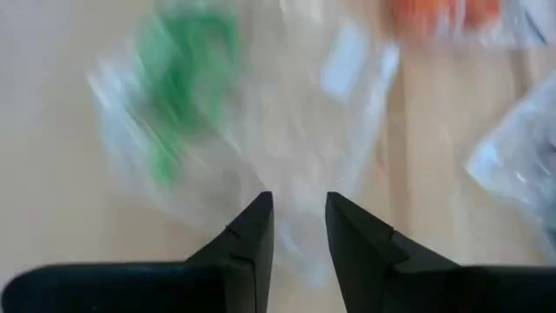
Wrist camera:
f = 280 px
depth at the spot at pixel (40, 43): 145 millimetres
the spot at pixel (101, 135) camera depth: 143 millimetres
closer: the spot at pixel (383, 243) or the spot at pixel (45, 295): the spot at pixel (45, 295)
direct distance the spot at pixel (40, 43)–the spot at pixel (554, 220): 321 millimetres
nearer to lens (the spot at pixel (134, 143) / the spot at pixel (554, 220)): the spot at pixel (134, 143)
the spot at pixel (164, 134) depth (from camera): 150 millimetres
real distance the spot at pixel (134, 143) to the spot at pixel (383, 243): 130 millimetres
